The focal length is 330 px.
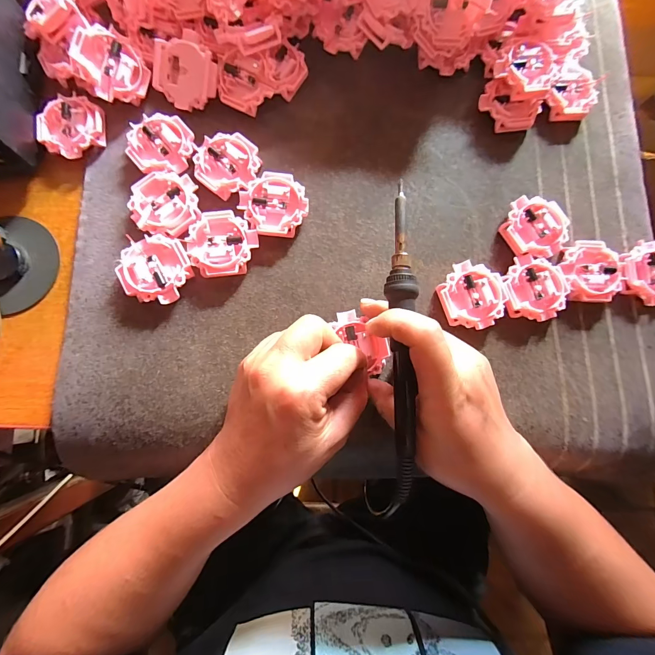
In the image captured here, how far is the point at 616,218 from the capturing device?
0.304 metres

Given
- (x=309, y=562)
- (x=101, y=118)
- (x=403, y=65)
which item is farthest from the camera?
(x=309, y=562)

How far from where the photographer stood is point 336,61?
1.001 ft

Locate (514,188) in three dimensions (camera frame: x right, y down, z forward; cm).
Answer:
(16.9, -12.6, 29.8)

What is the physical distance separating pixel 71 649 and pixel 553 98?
0.561 m

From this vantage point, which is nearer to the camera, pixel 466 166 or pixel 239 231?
pixel 239 231

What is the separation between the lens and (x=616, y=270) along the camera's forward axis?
27.9 centimetres

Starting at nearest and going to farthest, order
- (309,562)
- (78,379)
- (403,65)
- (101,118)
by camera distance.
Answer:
(78,379) < (101,118) < (403,65) < (309,562)

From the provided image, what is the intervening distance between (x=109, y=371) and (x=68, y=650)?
176 mm

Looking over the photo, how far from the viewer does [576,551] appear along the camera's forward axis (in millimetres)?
227

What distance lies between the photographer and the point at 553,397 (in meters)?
0.270

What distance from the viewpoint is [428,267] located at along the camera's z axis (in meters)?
0.283

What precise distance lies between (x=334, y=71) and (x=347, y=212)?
0.139 metres

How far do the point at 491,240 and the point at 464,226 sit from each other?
1.02 inches

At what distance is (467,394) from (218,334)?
0.185m

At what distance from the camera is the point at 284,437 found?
187mm

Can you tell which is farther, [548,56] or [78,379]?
[548,56]

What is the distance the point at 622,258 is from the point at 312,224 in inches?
10.59

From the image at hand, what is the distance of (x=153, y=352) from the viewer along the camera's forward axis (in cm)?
25.6

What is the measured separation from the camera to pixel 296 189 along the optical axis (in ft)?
0.886

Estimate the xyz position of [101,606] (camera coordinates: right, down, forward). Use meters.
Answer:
(-0.145, 0.179, 0.211)

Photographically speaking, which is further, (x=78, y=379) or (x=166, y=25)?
(x=166, y=25)

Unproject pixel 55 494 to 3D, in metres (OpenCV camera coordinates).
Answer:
(-0.404, 0.248, 0.485)
